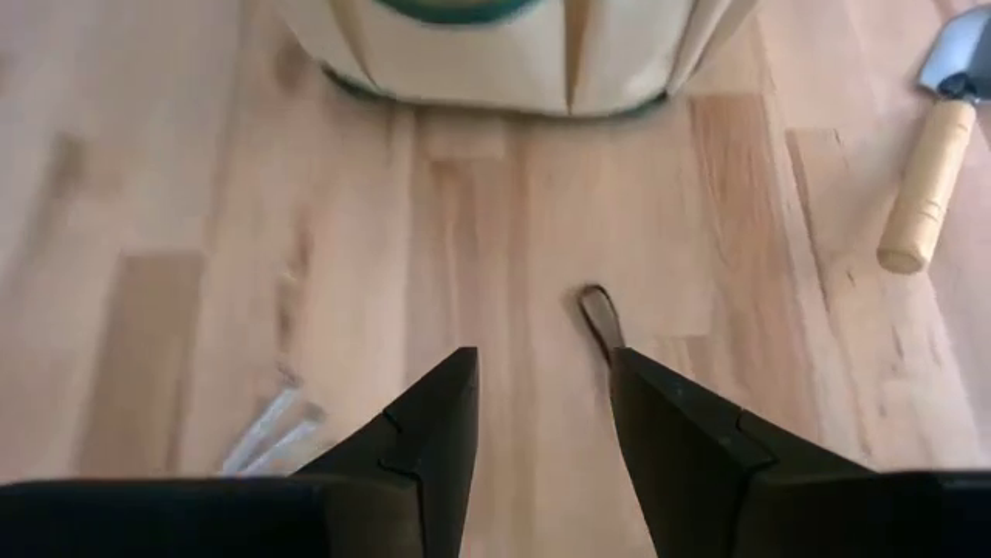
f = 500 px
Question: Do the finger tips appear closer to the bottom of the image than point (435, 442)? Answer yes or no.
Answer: No.

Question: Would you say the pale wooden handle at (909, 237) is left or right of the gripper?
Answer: Right, that's it.

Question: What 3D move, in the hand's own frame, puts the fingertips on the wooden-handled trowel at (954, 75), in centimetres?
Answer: Move 21.0 cm right, 6.4 cm up and 16.7 cm forward.

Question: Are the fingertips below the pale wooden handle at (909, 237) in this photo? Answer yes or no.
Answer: Yes.

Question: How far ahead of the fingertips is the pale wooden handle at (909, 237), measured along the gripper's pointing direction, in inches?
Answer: 3.5 in.

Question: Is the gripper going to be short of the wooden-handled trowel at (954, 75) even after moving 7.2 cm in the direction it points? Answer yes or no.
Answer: Yes

